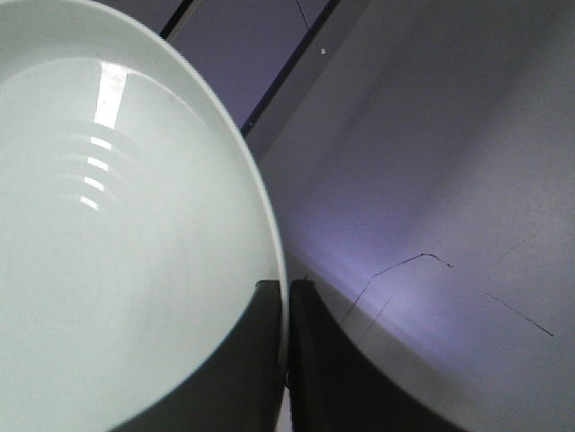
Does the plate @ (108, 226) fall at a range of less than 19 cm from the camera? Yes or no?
yes
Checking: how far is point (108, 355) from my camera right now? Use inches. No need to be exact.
Somewhere near 6 in.
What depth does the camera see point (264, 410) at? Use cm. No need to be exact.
It's roughly 6 cm from the lens.
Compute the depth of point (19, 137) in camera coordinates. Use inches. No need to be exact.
Estimated at 6 in.
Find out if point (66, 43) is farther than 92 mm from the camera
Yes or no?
yes
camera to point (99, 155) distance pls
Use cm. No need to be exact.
Roughly 15 cm from the viewpoint.
